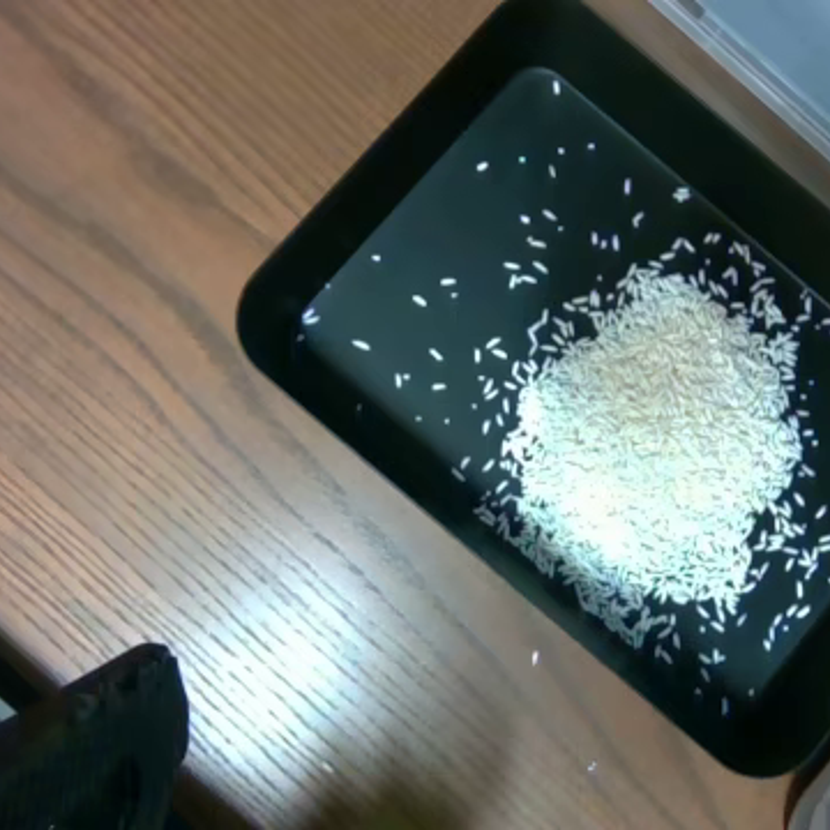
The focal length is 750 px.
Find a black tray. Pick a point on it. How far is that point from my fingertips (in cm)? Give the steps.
Where the fingertips would meet: at (504, 682), depth ≈ 9.5 cm
Black tray: at (496, 111), depth ≈ 32.0 cm
Ahead = object depth - fingertip depth = 32.0 - 9.5 = 22.5 cm
Right of the fingertips ≈ -0.5 cm
Down from the fingertips ≈ -16.4 cm
Straight-line distance = √(ahead² + right² + down²) = √(22.5² + (-0.5)² + (-16.4)²) = 27.8 cm
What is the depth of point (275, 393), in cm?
30.8
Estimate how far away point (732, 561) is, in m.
0.310
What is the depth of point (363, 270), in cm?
31.1
